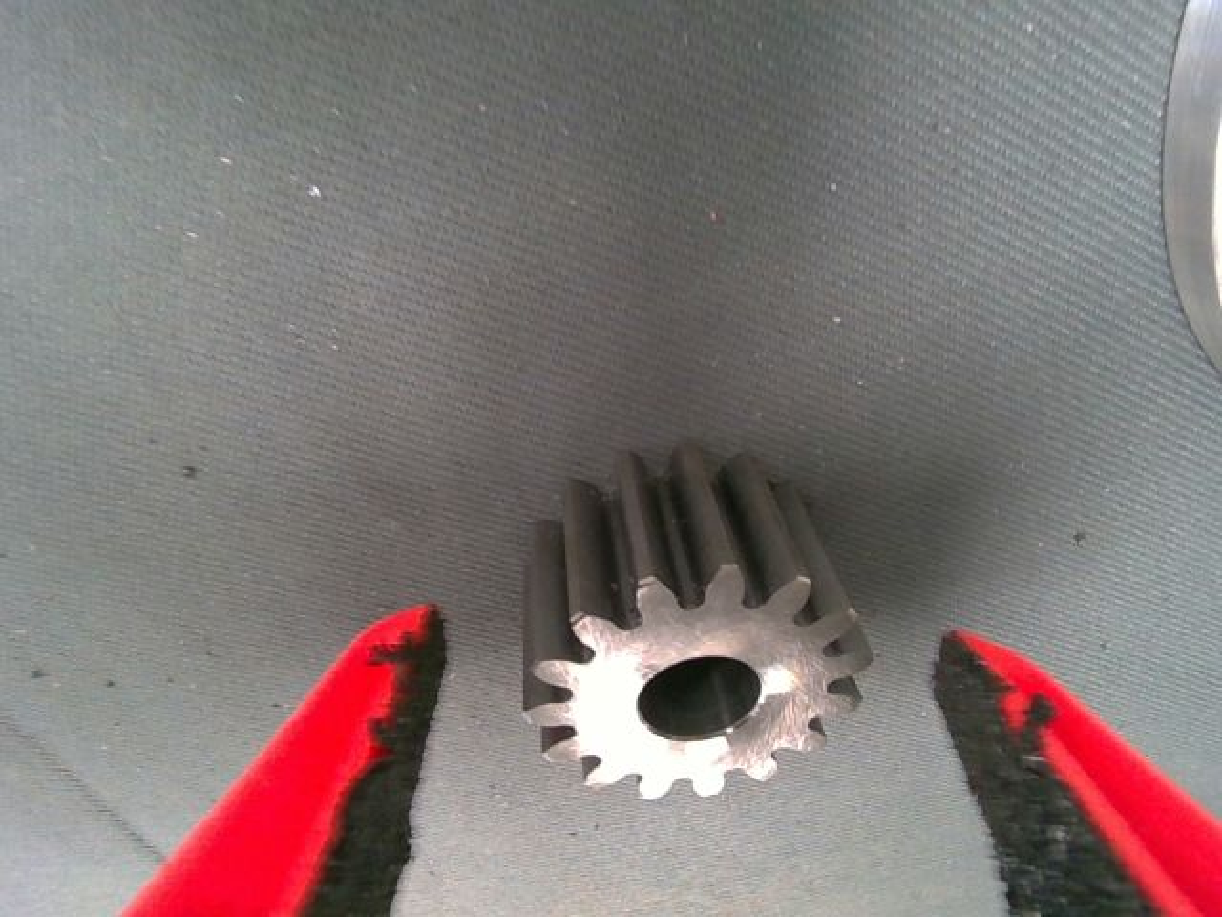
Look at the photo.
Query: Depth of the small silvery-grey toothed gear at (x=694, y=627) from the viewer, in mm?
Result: approximately 81 mm
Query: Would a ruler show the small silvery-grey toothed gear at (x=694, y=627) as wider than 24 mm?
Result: yes
